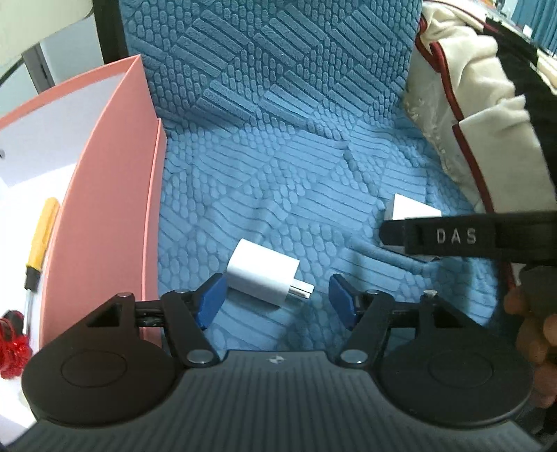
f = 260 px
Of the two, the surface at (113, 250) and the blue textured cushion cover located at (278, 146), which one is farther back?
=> The blue textured cushion cover located at (278, 146).
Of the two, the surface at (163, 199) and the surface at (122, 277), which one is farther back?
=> The surface at (163, 199).
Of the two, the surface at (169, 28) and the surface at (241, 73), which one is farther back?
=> The surface at (241, 73).
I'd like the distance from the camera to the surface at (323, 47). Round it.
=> 0.26 meters.
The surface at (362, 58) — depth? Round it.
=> 0.28 meters.
